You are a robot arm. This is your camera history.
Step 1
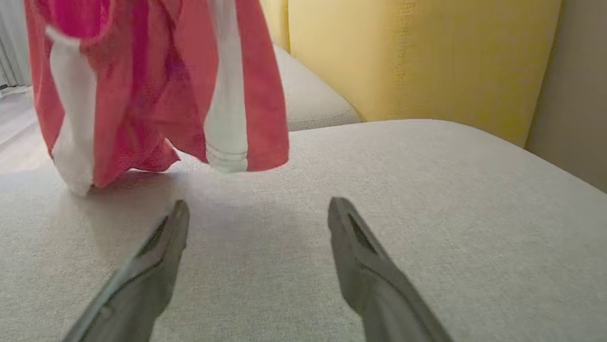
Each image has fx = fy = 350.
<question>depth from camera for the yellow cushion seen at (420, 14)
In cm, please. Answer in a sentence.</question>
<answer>The yellow cushion seen at (420, 14) sits about 61.0 centimetres away.</answer>
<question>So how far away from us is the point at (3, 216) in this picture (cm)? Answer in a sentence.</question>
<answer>It's roughly 31.2 centimetres from the lens.</answer>
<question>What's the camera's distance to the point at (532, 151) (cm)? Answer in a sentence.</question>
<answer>The depth is 76.4 centimetres.</answer>
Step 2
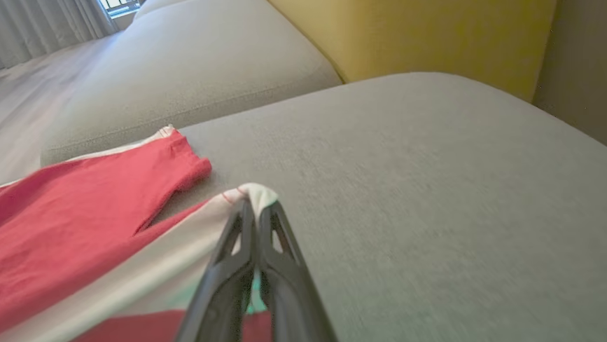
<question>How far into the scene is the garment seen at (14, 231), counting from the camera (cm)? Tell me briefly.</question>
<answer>About 24.0 centimetres.</answer>
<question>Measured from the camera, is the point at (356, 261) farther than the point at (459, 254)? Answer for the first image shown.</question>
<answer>No.</answer>
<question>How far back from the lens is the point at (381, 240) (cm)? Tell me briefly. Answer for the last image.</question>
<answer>22.6 centimetres, roughly.</answer>
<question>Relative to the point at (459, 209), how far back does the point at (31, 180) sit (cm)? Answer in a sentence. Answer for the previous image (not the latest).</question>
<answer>The gap is 7.3 centimetres.</answer>
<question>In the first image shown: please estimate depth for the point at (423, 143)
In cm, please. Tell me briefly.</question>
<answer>Looks like 45.9 centimetres.</answer>
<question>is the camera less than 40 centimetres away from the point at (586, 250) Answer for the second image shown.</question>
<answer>Yes.</answer>
